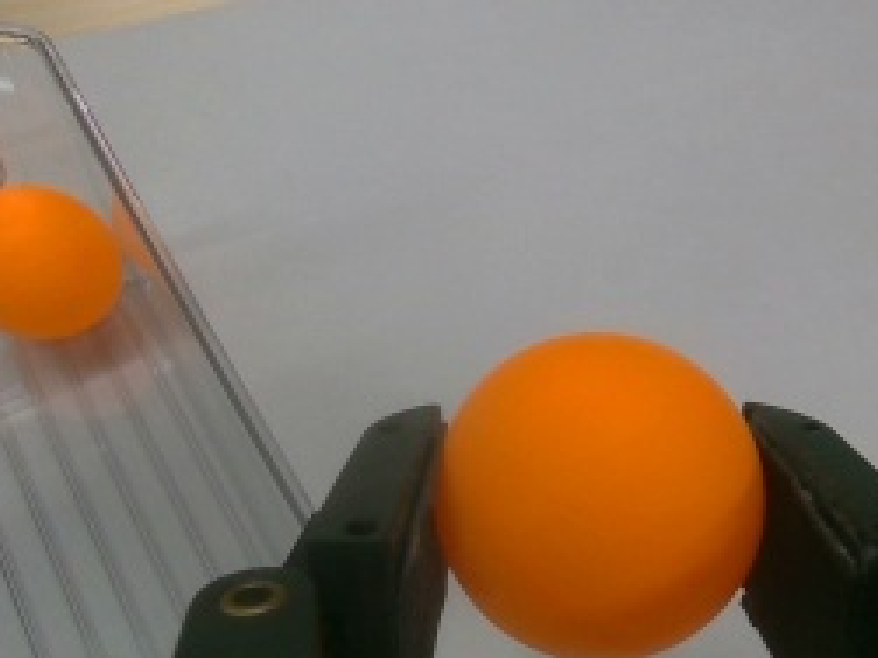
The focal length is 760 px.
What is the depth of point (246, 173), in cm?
25.9
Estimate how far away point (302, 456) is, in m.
0.21
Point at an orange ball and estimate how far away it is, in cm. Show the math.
Pixel: (36, 271)
Edges: (33, 187), (33, 337)
Size in the image = 337 − 187 = 150 px
Physical size ≈ 3.8 cm
Depth = focal length × physical size ÷ size in the image = 760 × 3.8 ÷ 150 = 19.3 cm
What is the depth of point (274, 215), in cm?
25.2
